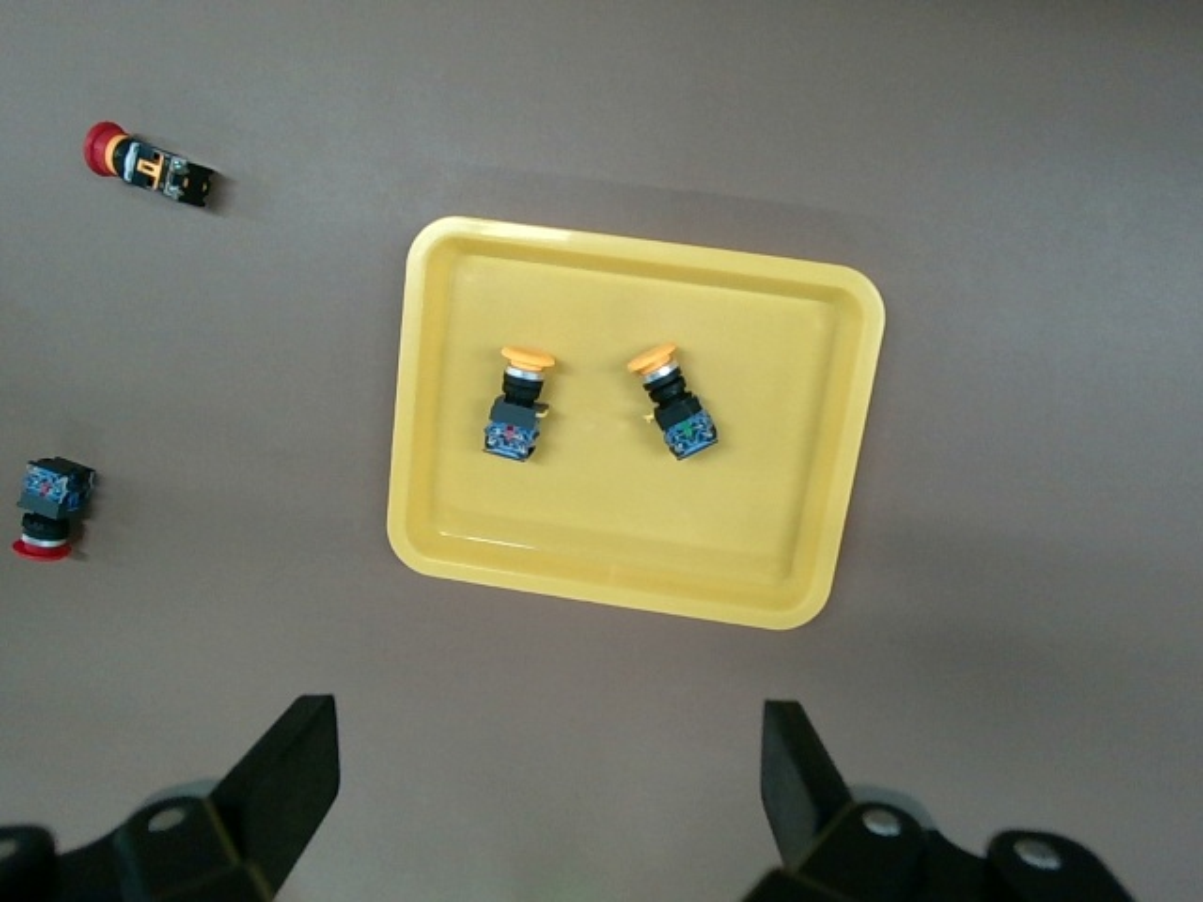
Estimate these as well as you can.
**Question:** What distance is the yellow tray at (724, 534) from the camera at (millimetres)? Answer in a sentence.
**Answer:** The picture puts the yellow tray at (724, 534) at a depth of 559 mm.

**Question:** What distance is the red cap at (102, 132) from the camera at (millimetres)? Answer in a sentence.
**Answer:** The picture puts the red cap at (102, 132) at a depth of 508 mm.

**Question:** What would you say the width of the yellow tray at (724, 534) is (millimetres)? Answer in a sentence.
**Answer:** In reality, the yellow tray at (724, 534) is 333 mm wide.

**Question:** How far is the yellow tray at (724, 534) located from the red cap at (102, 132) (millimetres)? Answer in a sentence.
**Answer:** distance from the yellow tray at (724, 534) to the red cap at (102, 132) is roughly 534 mm

